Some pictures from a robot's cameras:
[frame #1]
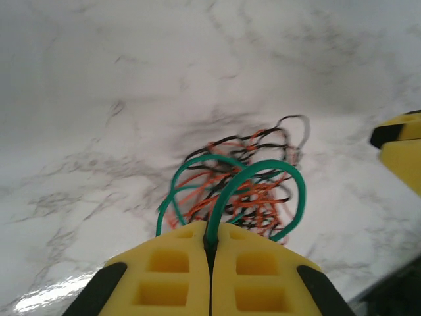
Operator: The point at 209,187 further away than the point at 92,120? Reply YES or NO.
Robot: YES
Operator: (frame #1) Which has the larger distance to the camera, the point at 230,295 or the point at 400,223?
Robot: the point at 400,223
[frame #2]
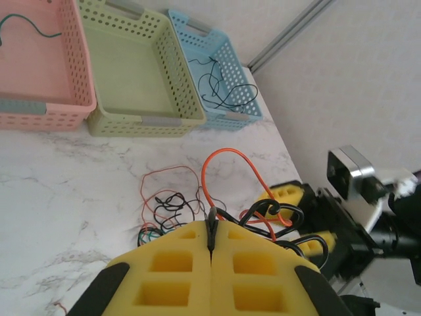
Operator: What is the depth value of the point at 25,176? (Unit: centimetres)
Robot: 35.1 cm
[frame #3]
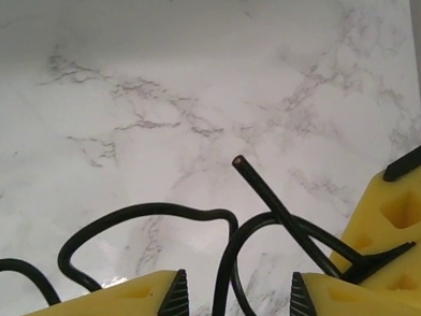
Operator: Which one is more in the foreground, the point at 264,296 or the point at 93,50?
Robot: the point at 93,50
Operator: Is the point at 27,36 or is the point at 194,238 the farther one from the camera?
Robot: the point at 194,238
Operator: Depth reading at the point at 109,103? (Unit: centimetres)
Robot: 22.7 cm
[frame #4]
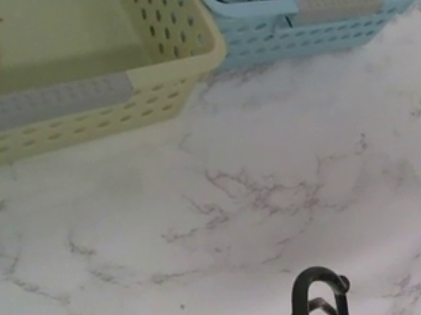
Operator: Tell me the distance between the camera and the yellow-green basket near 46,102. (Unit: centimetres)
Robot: 26.9 cm
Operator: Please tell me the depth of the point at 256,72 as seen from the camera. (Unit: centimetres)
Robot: 42.8 cm
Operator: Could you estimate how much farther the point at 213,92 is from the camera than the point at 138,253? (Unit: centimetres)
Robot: 7.4 cm
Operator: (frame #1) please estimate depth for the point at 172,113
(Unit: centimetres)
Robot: 21.4 cm
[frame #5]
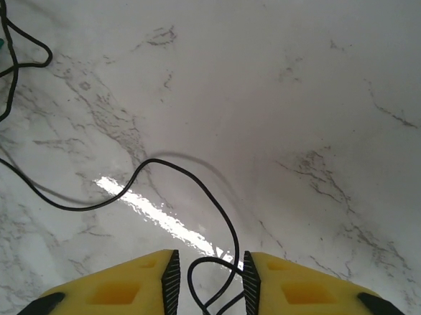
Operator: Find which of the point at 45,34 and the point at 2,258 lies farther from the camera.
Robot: the point at 2,258
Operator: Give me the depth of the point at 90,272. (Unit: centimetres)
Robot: 15.0 cm
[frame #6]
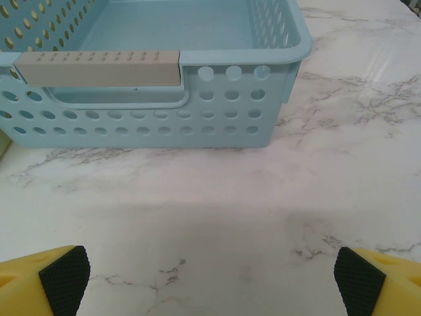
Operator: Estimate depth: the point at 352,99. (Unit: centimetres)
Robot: 22.3 cm
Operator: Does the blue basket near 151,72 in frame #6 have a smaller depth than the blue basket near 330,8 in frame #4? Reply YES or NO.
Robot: YES
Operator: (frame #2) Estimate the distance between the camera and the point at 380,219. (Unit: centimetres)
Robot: 27.6 cm
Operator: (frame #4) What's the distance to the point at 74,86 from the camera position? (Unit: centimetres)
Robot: 27.7 cm
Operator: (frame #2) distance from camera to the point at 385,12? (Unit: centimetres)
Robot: 67.5 cm
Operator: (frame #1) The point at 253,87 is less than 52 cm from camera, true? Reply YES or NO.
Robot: YES
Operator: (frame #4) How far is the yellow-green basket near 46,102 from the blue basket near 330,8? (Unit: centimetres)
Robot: 20.0 cm
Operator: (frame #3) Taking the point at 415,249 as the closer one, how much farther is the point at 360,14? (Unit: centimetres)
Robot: 37.4 cm
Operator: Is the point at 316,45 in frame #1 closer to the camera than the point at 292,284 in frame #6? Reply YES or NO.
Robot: NO
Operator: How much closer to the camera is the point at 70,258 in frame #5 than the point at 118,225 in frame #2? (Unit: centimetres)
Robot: 24.7 cm
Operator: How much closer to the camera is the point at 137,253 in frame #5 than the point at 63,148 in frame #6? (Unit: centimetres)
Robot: 6.0 cm
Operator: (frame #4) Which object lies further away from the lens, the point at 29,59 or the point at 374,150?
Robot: the point at 374,150
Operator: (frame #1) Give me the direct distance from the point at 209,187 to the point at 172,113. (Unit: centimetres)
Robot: 7.2 cm
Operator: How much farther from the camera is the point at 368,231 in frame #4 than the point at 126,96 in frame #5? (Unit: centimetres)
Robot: 25.7 cm
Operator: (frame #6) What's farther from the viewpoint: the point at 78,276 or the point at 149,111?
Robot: the point at 149,111
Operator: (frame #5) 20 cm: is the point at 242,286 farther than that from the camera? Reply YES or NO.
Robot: NO
